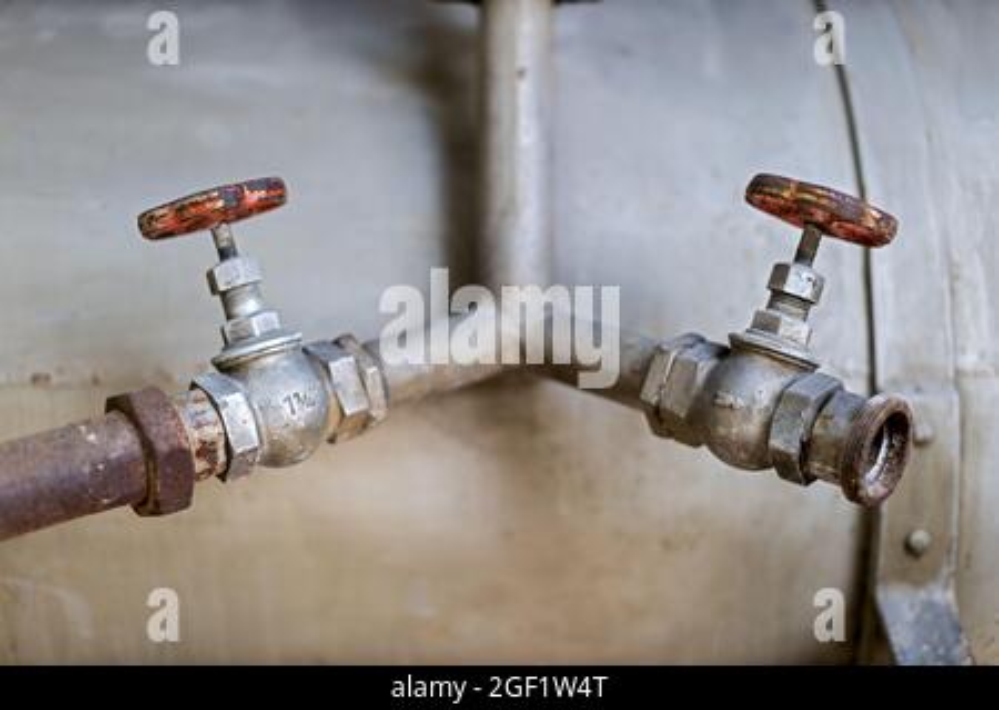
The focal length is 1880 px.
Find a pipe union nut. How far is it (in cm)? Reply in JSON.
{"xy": [798, 424], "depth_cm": 86.5}
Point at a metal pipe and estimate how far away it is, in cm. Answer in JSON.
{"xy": [629, 364], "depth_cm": 93.1}
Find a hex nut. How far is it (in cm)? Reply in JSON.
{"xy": [160, 449], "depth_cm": 81.5}
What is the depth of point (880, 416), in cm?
83.7
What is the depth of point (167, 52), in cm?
100.2
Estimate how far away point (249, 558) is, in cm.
97.4
